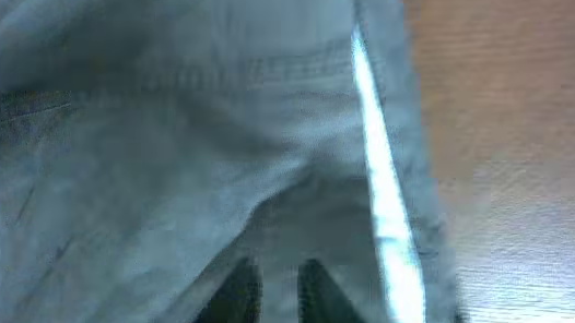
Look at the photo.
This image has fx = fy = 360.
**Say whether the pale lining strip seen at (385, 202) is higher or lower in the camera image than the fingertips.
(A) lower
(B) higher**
B

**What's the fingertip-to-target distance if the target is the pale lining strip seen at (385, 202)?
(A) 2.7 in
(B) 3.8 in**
B

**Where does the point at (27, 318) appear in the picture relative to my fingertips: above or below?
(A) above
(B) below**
B

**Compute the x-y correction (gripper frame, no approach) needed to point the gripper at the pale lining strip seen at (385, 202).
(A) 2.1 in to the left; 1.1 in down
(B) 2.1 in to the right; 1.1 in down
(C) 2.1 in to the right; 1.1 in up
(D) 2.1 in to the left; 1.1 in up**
B

